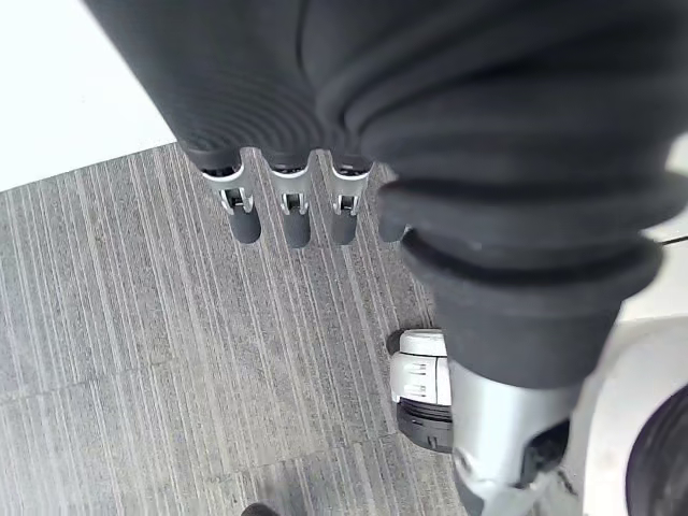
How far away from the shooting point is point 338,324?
61.1 centimetres

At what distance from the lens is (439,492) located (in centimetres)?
60.0

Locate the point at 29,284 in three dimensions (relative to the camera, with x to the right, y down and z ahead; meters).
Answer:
(-0.590, 0.030, 0.588)

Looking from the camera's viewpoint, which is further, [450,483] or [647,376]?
[450,483]

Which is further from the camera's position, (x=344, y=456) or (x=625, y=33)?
(x=344, y=456)

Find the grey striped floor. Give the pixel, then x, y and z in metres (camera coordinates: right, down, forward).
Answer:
(128, 324), at (-0.410, 0.102, 0.592)

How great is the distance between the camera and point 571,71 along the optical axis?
42 mm

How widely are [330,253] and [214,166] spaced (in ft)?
1.602

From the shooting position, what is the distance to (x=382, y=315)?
0.614m

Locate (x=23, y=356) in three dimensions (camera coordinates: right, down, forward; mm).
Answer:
(-597, 160, 580)

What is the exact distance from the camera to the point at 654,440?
12.5cm

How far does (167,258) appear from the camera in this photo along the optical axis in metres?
0.601

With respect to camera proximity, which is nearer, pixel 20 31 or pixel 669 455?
pixel 669 455

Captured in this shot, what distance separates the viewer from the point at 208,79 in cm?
6.7

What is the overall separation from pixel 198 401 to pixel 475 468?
24.38 inches

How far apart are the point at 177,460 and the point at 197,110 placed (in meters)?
0.698

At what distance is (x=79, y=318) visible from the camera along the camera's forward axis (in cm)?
58.9

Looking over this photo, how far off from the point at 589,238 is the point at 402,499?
695 mm
